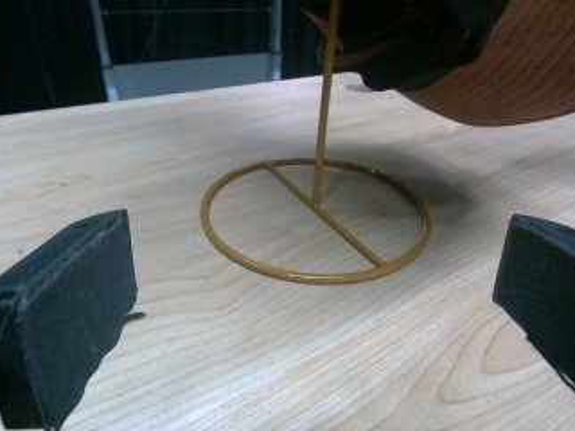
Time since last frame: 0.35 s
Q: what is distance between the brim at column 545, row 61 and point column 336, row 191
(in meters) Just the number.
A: 0.154
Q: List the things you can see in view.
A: A round gold wire stand, part of a brown and black hat-like item, two dark gripper fingers, a light wooden table and a pale frame against a dark backdrop.
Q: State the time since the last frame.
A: The time since the last frame is 0.35 s.
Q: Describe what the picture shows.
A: A gold-coloured wire stand with a ring base stands on a pale wood-grain table between two dark gripper fingers, with a brown, ribbed, brim-like shape at the upper right.
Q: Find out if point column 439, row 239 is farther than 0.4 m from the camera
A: No
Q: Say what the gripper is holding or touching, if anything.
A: The gripper's fingers are wide apart and don't appear to be holding anything.
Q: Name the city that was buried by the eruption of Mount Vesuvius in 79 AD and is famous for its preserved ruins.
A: The city was Pompeii.
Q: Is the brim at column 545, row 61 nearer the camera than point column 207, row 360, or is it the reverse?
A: point column 207, row 360
